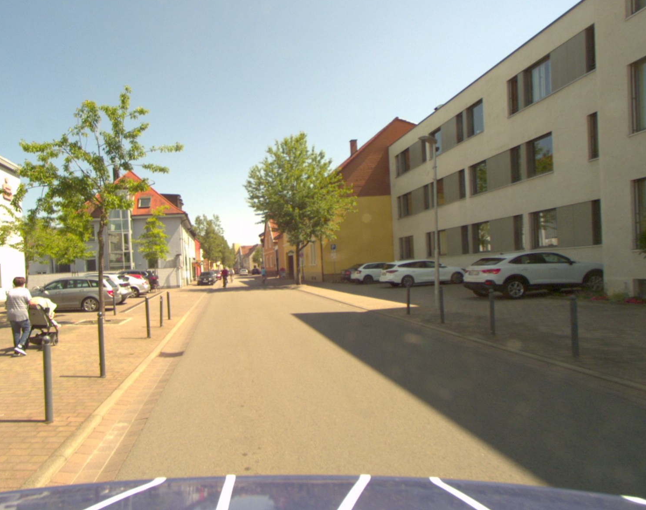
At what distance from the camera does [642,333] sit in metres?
9.25

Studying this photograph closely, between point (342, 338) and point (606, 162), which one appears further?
point (606, 162)

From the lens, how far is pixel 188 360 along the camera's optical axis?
23.9 ft

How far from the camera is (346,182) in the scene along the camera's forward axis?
34.5 m

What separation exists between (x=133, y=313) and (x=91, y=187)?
598 cm

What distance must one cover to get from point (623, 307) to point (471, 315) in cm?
350

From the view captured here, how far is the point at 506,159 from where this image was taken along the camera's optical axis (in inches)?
887

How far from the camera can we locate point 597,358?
283 inches

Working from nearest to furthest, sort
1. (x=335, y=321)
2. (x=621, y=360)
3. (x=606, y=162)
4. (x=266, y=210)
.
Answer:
1. (x=621, y=360)
2. (x=335, y=321)
3. (x=606, y=162)
4. (x=266, y=210)

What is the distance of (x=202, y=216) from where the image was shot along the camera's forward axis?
42251mm

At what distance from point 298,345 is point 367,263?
2657 centimetres

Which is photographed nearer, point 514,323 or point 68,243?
point 514,323

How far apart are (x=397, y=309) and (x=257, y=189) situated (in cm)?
1955

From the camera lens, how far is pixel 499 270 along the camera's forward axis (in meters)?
14.8

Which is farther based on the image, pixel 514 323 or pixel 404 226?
pixel 404 226

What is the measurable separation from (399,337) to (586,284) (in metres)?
9.05

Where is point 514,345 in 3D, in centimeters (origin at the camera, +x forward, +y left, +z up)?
(830, -336, -171)

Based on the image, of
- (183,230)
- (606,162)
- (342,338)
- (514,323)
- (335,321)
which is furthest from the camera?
(183,230)

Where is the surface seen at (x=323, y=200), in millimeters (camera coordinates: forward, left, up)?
(28193, 358, 3695)

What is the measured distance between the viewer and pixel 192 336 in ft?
32.7

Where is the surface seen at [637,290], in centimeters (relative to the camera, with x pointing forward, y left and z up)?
(1365, -853, -107)

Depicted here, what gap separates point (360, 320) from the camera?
12.1 meters

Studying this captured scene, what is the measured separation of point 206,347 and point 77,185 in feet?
21.1
